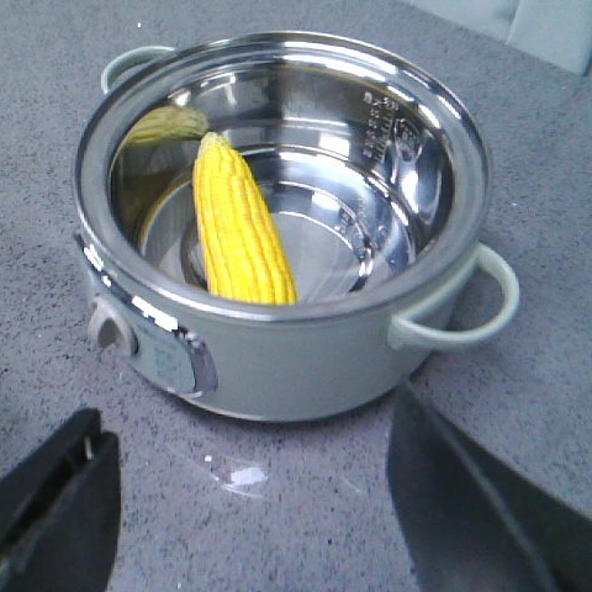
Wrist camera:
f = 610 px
the pot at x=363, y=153 distance along gripper axis	33.6 centimetres.
the corn at x=246, y=262 distance along gripper axis	23.5 centimetres.
left or right from the fingertips to the pot	Right.
